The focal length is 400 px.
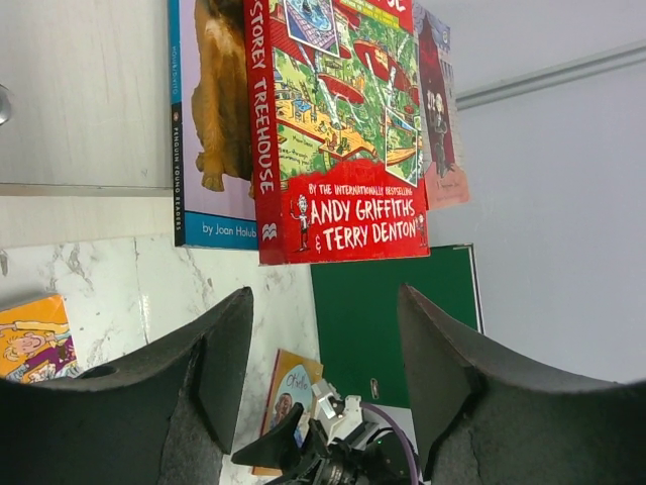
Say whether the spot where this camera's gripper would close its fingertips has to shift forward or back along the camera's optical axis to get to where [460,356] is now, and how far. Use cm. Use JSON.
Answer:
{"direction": "back", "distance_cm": 6.8}

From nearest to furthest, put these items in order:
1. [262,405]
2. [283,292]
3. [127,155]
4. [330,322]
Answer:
1. [127,155]
2. [262,405]
3. [283,292]
4. [330,322]

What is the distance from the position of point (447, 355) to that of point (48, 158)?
4.40 inches

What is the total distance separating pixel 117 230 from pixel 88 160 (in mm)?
329

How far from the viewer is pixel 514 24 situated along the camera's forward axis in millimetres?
731

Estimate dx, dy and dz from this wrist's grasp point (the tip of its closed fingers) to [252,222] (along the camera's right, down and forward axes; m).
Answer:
(-0.029, -0.027, 0.013)

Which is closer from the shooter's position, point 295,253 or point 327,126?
point 295,253

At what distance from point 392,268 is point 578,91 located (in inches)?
18.53

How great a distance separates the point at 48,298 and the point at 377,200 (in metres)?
0.352

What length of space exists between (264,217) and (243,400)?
1.754ft

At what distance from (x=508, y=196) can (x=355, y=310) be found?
38.5cm

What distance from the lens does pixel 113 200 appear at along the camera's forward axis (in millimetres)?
406

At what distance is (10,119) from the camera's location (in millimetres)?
97

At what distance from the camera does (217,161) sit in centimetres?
14.7

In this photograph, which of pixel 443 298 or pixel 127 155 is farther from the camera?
pixel 443 298

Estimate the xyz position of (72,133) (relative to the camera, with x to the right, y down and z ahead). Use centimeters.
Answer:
(-7.2, -3.1, 10.9)

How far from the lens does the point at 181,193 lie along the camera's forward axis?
0.134m

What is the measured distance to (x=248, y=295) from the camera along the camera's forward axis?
13.9 centimetres

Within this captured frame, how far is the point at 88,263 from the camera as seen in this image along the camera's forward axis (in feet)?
1.441

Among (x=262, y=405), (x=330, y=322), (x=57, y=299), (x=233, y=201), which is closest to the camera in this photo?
(x=233, y=201)

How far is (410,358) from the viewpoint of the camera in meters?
0.123

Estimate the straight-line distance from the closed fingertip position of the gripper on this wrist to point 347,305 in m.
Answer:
0.622

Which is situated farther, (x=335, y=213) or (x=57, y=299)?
(x=57, y=299)

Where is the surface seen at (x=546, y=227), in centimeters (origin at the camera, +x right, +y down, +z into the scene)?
(42.2, -3.1, 76.0)

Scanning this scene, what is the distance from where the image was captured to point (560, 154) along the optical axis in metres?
0.738

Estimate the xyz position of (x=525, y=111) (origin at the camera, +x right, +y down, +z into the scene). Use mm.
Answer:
(384, -258, 765)

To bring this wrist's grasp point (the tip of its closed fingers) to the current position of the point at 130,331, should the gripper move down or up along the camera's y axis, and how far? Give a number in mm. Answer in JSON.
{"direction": "down", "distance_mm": 87}
